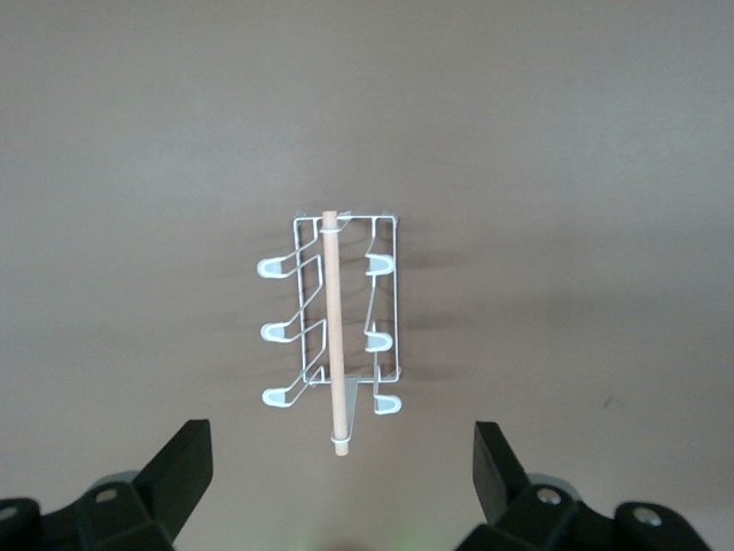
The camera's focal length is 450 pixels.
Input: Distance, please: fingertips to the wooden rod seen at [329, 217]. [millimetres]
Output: 275 mm
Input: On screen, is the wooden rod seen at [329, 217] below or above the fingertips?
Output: above
